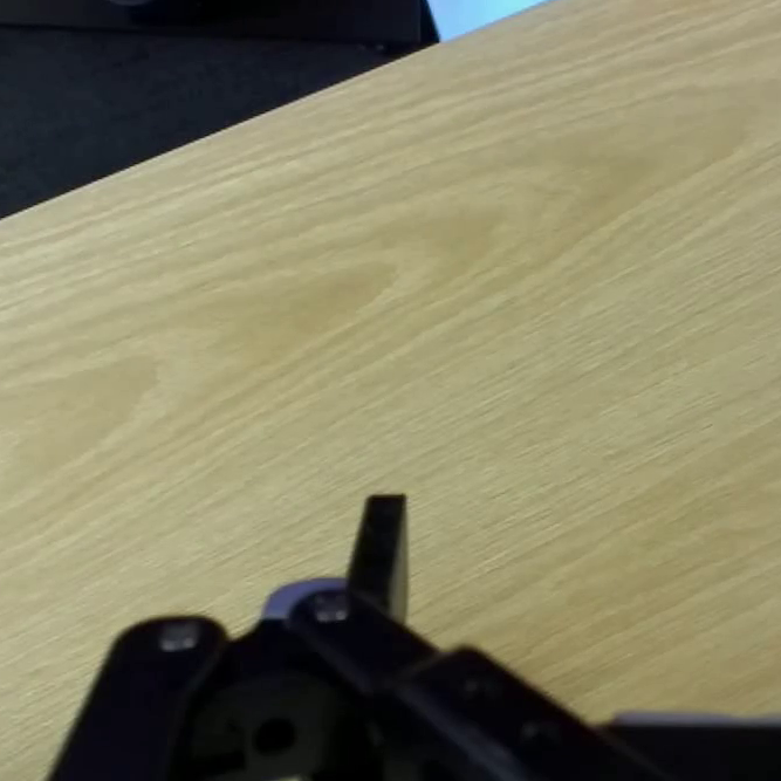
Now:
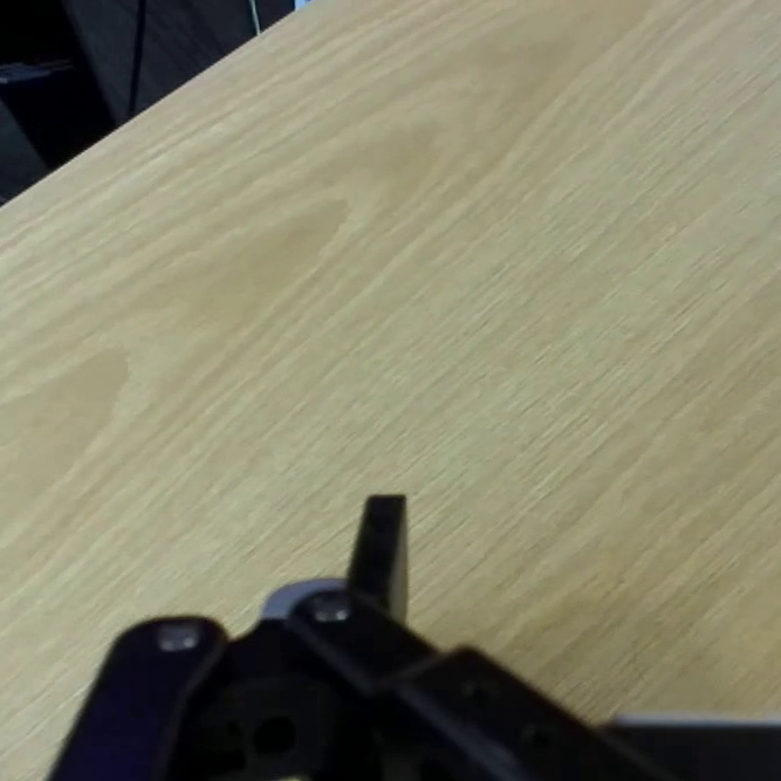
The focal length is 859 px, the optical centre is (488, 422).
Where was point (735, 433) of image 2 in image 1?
[668, 556]
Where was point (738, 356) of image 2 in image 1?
[695, 491]
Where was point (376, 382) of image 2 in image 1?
[374, 440]
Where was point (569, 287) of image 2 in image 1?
[572, 396]
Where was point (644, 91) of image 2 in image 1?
[706, 228]
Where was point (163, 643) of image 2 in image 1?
on the gripper
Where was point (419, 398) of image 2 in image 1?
[408, 464]
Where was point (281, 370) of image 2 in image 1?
[293, 410]
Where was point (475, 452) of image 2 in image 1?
[442, 521]
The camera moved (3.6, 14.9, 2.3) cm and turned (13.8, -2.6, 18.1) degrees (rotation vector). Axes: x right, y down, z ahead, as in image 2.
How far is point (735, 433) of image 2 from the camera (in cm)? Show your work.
In image 1: (668, 556)
Lens distortion: small
Without the rotation = (668, 556) rotated by (-13.8, 2.6, -18.1) degrees = (790, 704)
Disparity in y = 704 - 433 = 271 px
Pixels from centre = 704 - 422 = 282 px
Depth = (focal length * move down - pixels from centre * move ahead) / disparity = (859 * 14.9 - 282 * 2.3) / 271 = (12799.1 - 648.6) / 271 = 12150.5 / 271 = 44.8 cm
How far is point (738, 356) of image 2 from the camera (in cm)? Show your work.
In image 1: (695, 491)
Lens distortion: small
Without the rotation = (695, 491) rotated by (-13.8, 2.6, -18.1) degrees = (791, 627)
Disparity in y = 627 - 356 = 271 px
Pixels from centre = 627 - 422 = 205 px
Depth = (focal length * move down - pixels from centre * move ahead) / disparity = (859 * 14.9 - 205 * 2.3) / 271 = (12799.1 - 471.5) / 271 = 12327.6 / 271 = 45.5 cm
